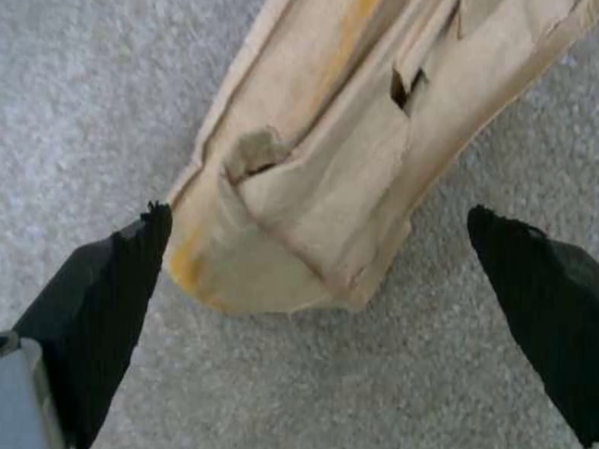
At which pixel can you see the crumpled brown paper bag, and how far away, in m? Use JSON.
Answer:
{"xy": [353, 135], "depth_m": 0.132}

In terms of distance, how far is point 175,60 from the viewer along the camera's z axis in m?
0.18

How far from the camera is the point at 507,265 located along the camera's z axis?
0.355ft

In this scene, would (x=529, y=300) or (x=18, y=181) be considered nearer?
(x=529, y=300)

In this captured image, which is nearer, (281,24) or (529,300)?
(529,300)

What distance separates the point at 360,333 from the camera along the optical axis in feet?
0.54

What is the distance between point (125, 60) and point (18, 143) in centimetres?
6.8

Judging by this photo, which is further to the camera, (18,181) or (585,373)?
(18,181)

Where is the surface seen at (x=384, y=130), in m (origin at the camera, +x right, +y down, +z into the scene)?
(0.030, -0.025, 0.133)

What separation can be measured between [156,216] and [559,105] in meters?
0.16

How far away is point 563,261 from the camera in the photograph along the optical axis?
91 millimetres

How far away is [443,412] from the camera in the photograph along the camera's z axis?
0.16m

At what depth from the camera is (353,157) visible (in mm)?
134

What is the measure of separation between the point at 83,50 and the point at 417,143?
0.17m

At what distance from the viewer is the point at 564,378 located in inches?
3.48

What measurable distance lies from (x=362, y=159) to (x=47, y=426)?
106mm

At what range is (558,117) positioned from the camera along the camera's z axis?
5.99 inches

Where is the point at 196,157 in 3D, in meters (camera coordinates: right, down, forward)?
(-0.042, -0.021, 0.151)
